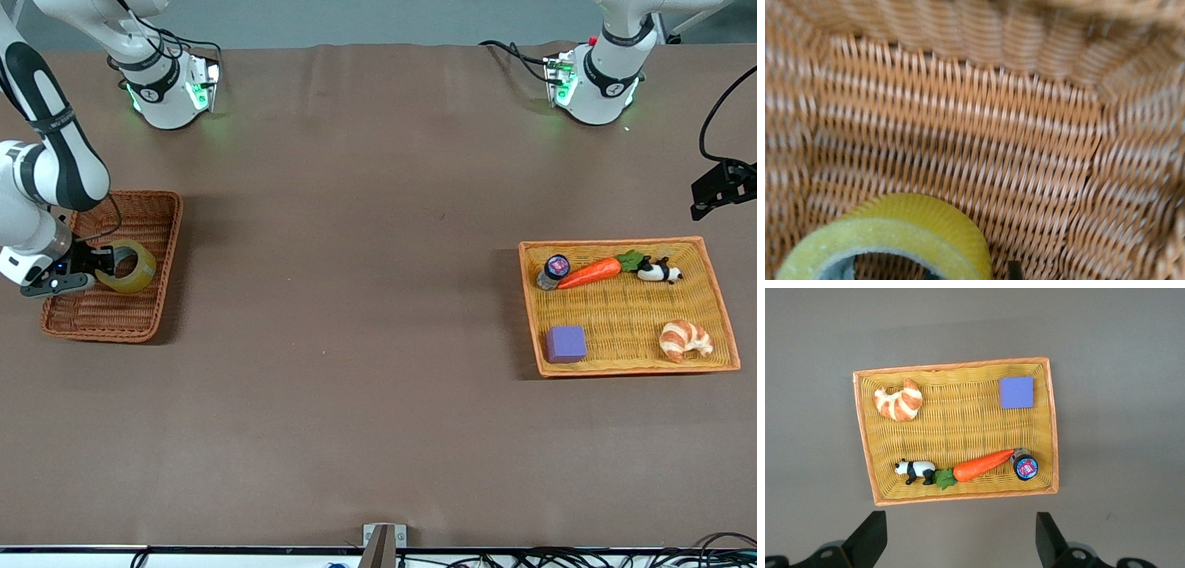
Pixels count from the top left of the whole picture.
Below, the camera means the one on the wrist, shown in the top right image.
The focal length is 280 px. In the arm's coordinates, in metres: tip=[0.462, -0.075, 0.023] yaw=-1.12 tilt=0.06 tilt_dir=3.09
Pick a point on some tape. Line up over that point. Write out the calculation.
Tape: at (897, 231)
Where the gripper would land: (975, 276)
Gap right in the picture ≈ -0.033 m
Gap up in the picture ≈ 0.039 m
Picture right, in the arm's axes = (cos(yaw), sin(yaw)) = (cos(-1.12), sin(-1.12)) = (0.436, -0.900)
Picture up, in the arm's axes = (-sin(yaw), cos(yaw)) = (0.900, 0.436)
Move = gap right · picture right + gap up · picture up = -0.033 · (0.436, -0.900) + 0.039 · (0.900, 0.436) = (0.021, 0.047) m
New position = tip + move = (0.462, -0.075) + (0.021, 0.047) = (0.483, -0.028) m
Length of the move = √(0.021² + 0.047²) = 0.051 m
Lined up before moving (within 0.02 m)? 0.051 ≥ 0.02, so no
